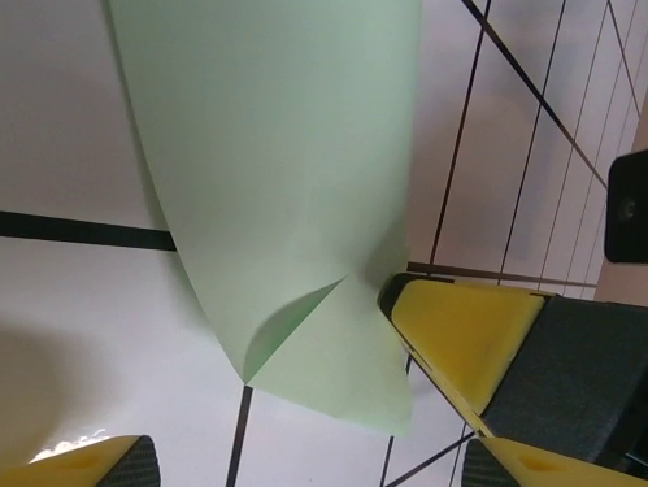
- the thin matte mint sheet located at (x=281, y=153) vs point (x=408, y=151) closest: the thin matte mint sheet located at (x=281, y=153)
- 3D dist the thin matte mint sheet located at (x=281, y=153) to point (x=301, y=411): 8 centimeters
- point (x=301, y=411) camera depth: 16 centimeters
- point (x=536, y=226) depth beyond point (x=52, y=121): 26 centimeters
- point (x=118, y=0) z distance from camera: 9 centimeters
